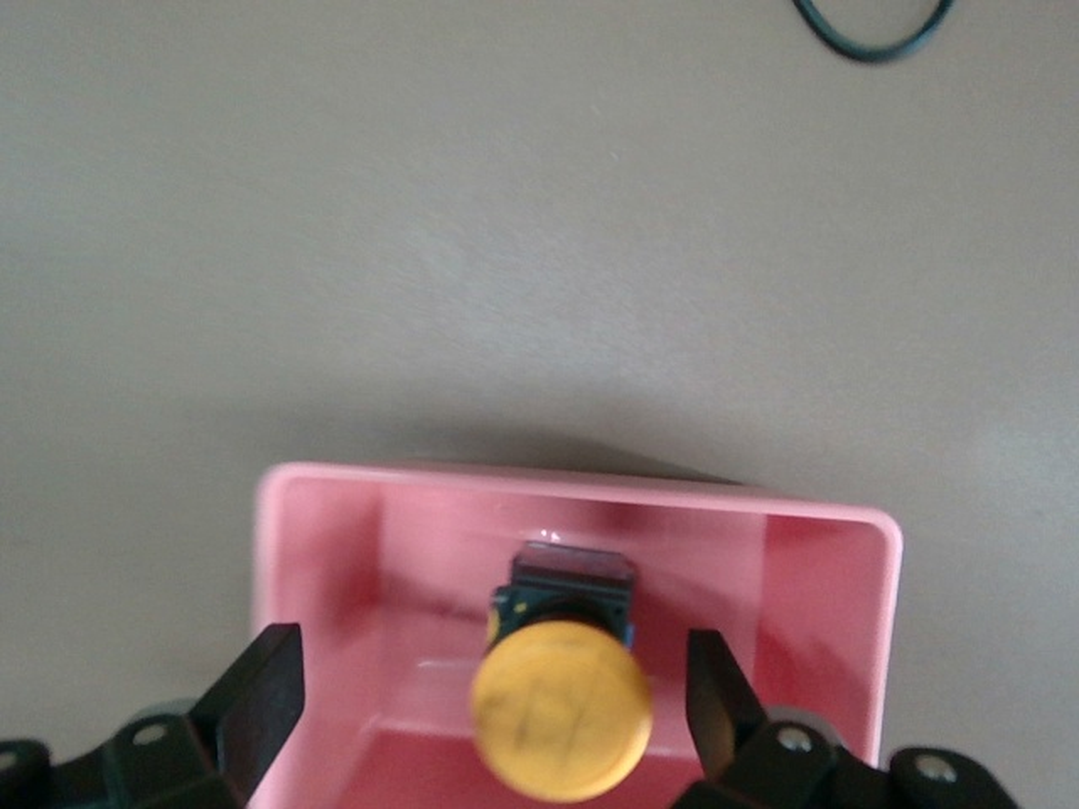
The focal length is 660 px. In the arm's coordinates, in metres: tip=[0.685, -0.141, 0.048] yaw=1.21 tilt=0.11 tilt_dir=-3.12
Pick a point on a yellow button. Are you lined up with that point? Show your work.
Yellow button: at (560, 691)
Where the gripper would land: (500, 644)
Error right in the image ≈ 0.015 m
Error up in the image ≈ 0.002 m
Image right, in the arm's axes = (cos(yaw), sin(yaw)) = (cos(1.21), sin(1.21)) = (0.353, 0.936)
Image up, in the arm's axes = (-sin(yaw), cos(yaw)) = (-0.936, 0.353)
Move = error right * image right + error up * image up = 0.015 * (0.353, 0.936) + 0.002 * (-0.936, 0.353) = (0.003, 0.015) m
Goal = tip + move = (0.685, -0.141) + (0.003, 0.015) = (0.688, -0.126) m
Length of the move = sqrt(0.003^2 + 0.015^2) = 0.015 m
Lined up (within 0.02 m)? 0.015 < 0.02, so yes
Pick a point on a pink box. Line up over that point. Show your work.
Pink box: at (388, 557)
Where the gripper would land: (500, 644)
Error right in the image ≈ -0.042 m
Error up in the image ≈ 0.010 m
Image right, in the arm's axes = (cos(yaw), sin(yaw)) = (cos(1.21), sin(1.21)) = (0.353, 0.936)
Image up, in the arm's axes = (-sin(yaw), cos(yaw)) = (-0.936, 0.353)
Move = error right * image right + error up * image up = -0.042 * (0.353, 0.936) + 0.010 * (-0.936, 0.353) = (-0.024, -0.036) m
Goal = tip + move = (0.685, -0.141) + (-0.024, -0.036) = (0.661, -0.177) m
Length of the move = sqrt((-0.024)^2 + (-0.036)^2) = 0.043 m
Lined up before moving (within 0.02 m)? 0.043 >= 0.02, so no
